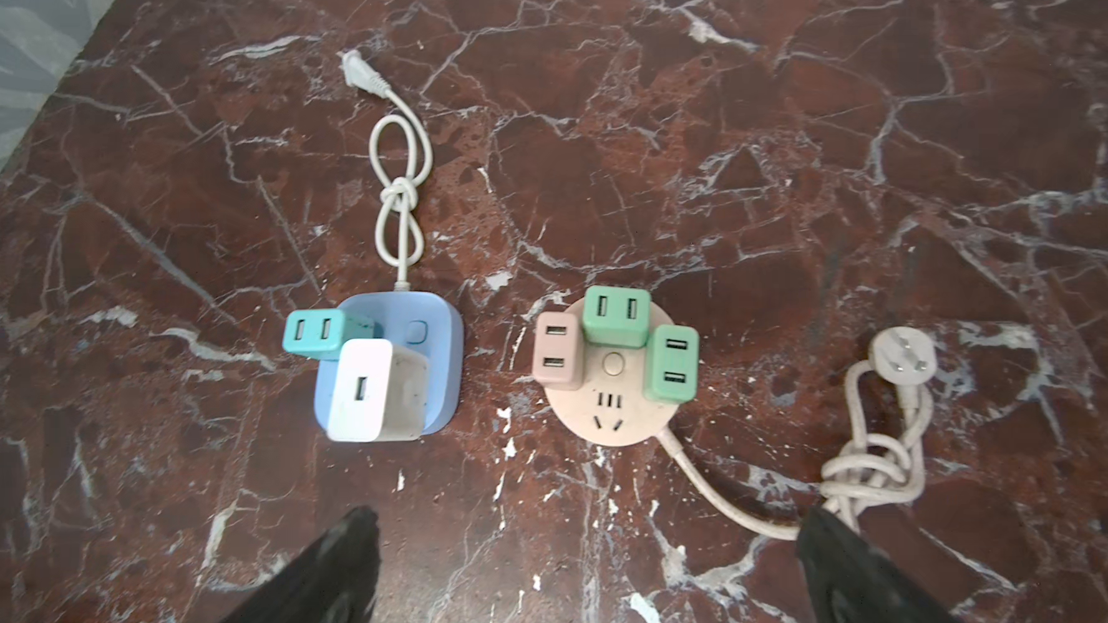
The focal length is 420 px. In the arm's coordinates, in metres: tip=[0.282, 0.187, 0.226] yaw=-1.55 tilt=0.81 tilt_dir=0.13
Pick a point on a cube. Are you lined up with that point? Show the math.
Cube: pixel (362, 391)
Where the gripper would land if it went straight down: (613, 470)
Gap right in the image ≈ -0.141 m
Gap up in the image ≈ 0.044 m
Image right, in the arm's axes = (cos(yaw), sin(yaw)) = (cos(-1.55), sin(-1.55)) = (0.021, -1.000)
Image up, in the arm's axes = (-sin(yaw), cos(yaw)) = (1.000, 0.021)
Move = gap right × image right + gap up × image up = -0.141 × (0.021, -1.000) + 0.044 × (1.000, 0.021) = (0.041, 0.142) m
Target = tip + move = (0.282, 0.187) + (0.041, 0.142) = (0.323, 0.329) m
Length of the move = √(0.041² + 0.142²) = 0.148 m
Lined up (within 0.02 m)? 0.148 ≥ 0.02, so no
